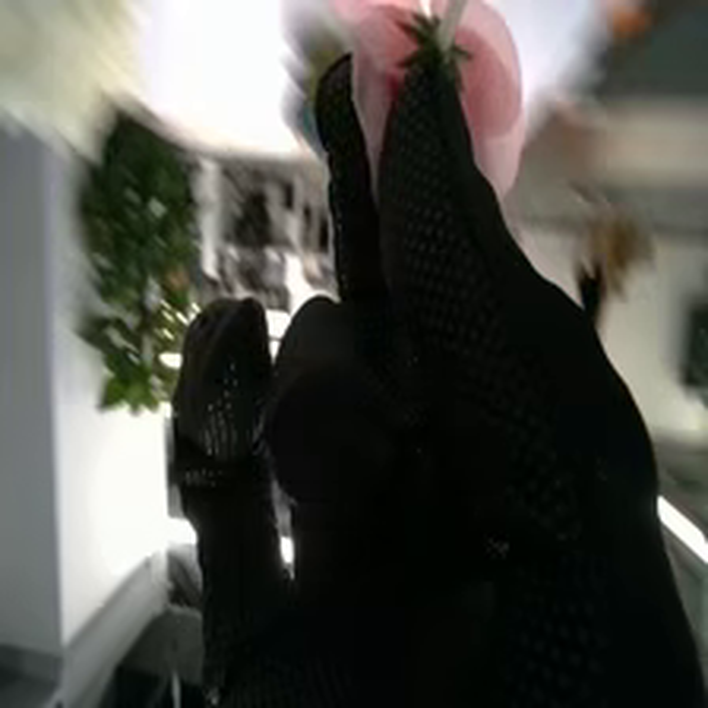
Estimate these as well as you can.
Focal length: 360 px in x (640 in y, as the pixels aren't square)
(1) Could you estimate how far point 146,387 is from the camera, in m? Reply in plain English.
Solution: The distance from the camera to point 146,387 comes out to 2.26 m.
